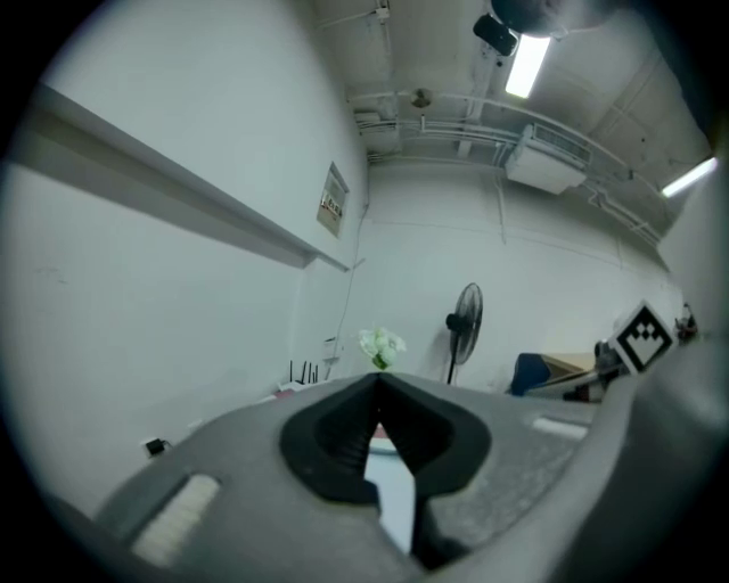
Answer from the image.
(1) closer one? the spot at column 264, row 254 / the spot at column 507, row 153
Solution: spot at column 264, row 254
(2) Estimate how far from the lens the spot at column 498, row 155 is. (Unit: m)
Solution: 1.51
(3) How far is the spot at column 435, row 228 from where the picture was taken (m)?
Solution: 1.86
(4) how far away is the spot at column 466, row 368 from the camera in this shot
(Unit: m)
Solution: 1.65
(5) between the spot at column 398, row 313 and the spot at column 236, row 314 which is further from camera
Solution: spot at column 398, row 313
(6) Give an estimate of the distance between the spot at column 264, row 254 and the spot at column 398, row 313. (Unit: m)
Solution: 1.39
